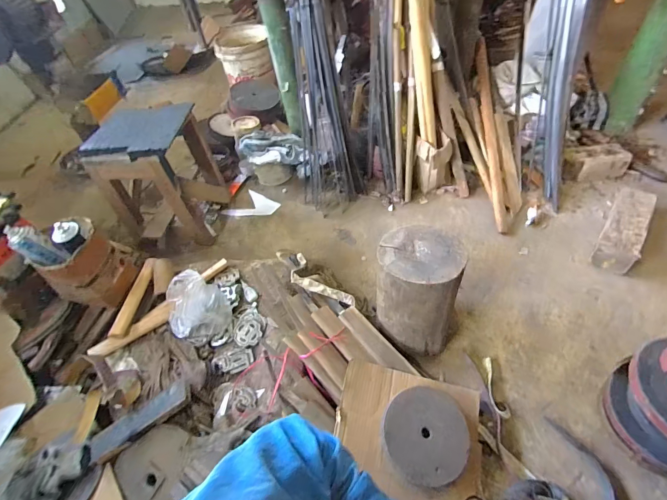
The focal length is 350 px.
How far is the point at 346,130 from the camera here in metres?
1.337

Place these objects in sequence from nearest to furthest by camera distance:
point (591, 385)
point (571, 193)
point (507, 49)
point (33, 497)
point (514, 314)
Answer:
point (33, 497), point (591, 385), point (514, 314), point (571, 193), point (507, 49)

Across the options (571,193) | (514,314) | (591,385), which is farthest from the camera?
(571,193)

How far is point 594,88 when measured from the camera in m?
1.467

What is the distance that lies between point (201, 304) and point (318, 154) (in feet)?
2.459

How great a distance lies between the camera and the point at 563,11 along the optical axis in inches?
43.00

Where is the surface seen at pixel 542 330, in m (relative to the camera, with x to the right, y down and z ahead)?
(0.594, 0.231, 1.014)

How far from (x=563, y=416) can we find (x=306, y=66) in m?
1.267

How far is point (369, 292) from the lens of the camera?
3.759 ft

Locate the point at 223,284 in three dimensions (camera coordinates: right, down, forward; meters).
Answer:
(-0.339, 0.107, 1.072)

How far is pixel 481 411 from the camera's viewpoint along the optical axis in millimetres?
873

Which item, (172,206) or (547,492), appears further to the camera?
(172,206)

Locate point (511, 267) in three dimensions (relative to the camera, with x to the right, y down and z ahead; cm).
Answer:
(57.7, 5.6, 114.7)

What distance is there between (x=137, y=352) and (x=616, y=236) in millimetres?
1424

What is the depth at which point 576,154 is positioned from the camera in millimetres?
1340

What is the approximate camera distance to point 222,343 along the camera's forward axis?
3.227ft

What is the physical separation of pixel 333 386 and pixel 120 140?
101.5 cm

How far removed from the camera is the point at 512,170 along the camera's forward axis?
1320 millimetres

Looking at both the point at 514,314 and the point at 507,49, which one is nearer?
the point at 514,314

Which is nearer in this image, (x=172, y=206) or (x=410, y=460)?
(x=410, y=460)

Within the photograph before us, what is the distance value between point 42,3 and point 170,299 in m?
1.526

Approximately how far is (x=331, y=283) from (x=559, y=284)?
27.63 inches

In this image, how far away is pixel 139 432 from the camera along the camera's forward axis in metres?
0.777
